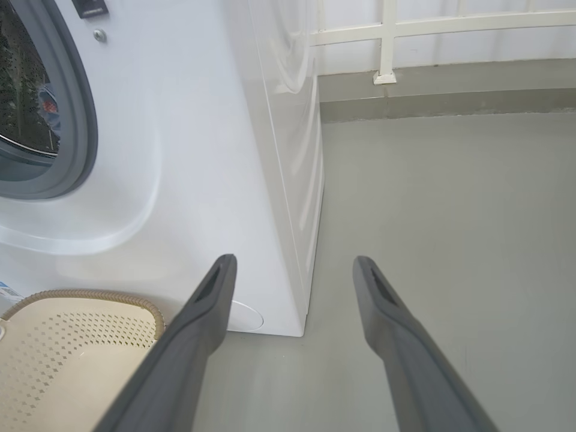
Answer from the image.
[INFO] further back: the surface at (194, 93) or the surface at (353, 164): surface at (353, 164)
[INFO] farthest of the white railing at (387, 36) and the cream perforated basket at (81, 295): white railing
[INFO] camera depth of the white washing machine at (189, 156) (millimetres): 234
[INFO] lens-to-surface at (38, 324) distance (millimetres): 450
